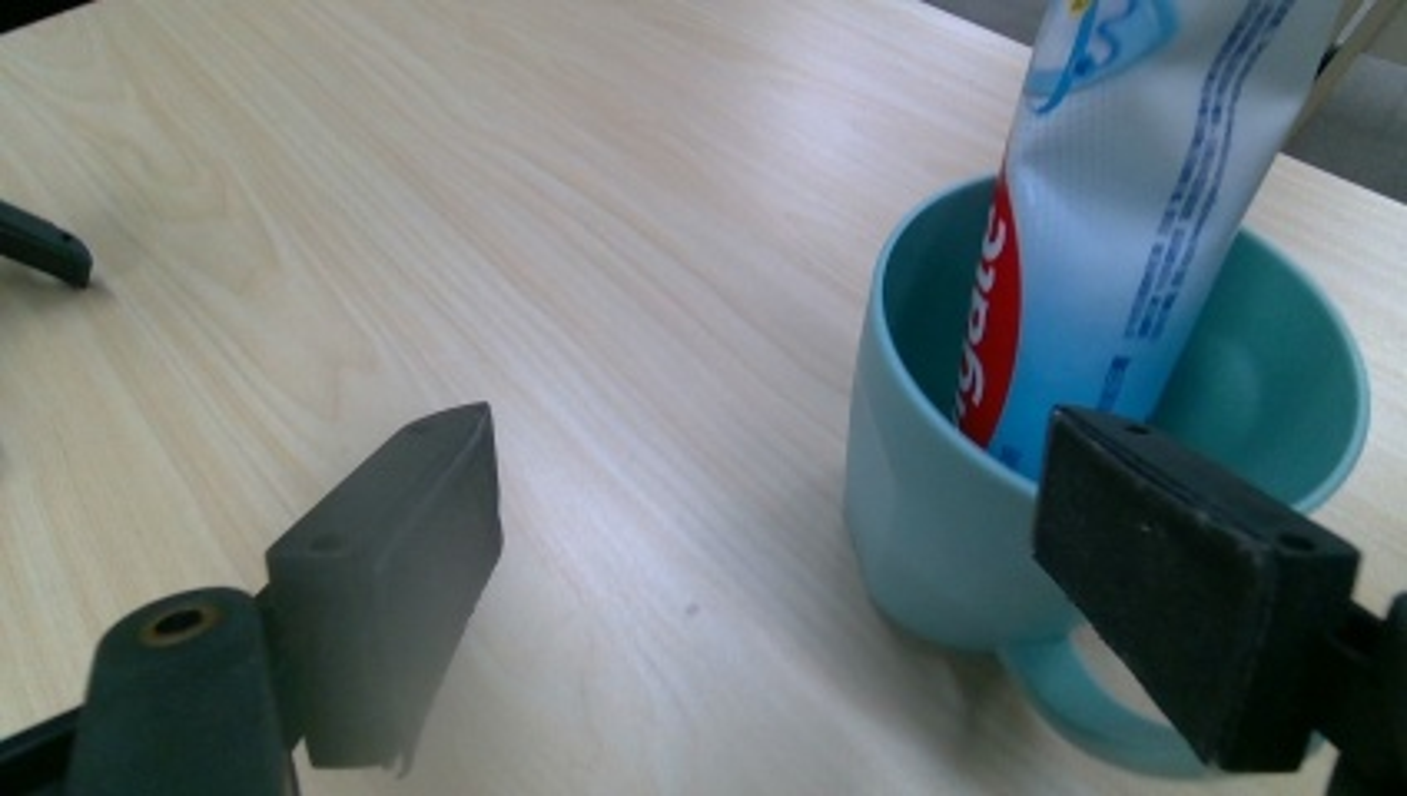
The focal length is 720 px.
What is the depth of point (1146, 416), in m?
0.154
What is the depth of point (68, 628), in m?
0.211
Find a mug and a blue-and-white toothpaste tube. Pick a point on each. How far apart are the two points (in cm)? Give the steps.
Mug: at (1262, 406), depth ≈ 14.6 cm
Blue-and-white toothpaste tube: at (1169, 81), depth ≈ 13.0 cm
Difference in the image plane ≈ 6.6 cm
Depth difference = 14.6 - 13.0 = 1.6 cm
Straight-line distance = √(difference in the image plane² + depth difference²) = √(6.6² + 1.6²) = 6.8 cm
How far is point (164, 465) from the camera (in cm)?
24.2
